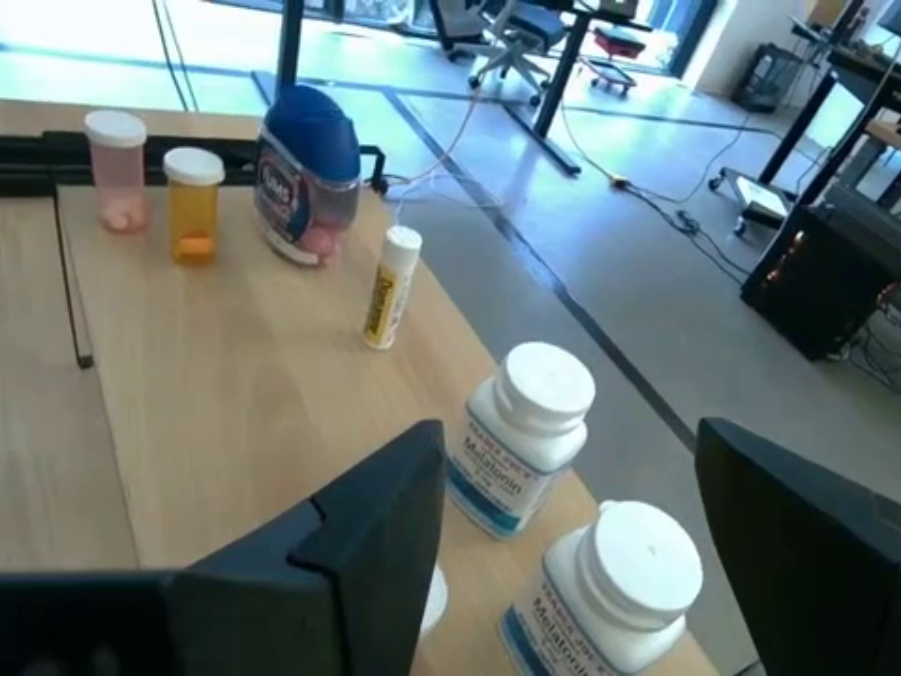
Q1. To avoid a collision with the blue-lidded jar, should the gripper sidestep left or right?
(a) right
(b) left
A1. (a) right

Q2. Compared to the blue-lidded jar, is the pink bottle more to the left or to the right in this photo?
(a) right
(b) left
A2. (b) left

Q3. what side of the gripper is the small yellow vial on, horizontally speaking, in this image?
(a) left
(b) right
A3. (a) left

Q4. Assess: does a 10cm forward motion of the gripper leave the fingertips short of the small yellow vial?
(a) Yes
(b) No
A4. (a) Yes

